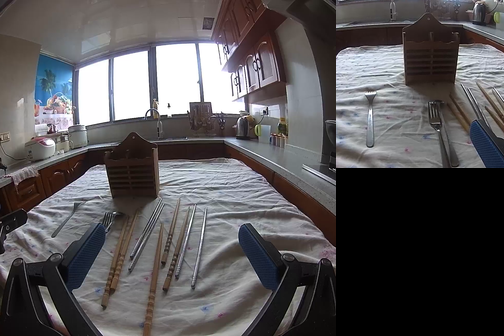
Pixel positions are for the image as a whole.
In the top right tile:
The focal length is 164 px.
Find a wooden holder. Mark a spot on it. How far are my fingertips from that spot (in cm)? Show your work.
Where the fingertips would meet: pixel (400, 116), depth ≈ 13.1 cm
Wooden holder: pixel (430, 56), depth ≈ 41.5 cm
Forward = object depth − fingertip depth = 41.5 − 13.1 = 28.4 cm
Right of the fingertips ≈ 7.6 cm
Down from the fingertips ≈ -7.9 cm
Distance = √(forward² + right² + down²) = √(28.4² + 7.6² + (-7.9)²) = 30.4 cm
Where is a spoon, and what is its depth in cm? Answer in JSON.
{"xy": [448, 138], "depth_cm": 25.2}
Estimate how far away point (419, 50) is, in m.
0.41
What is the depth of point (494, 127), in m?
0.26
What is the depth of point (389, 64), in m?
0.58
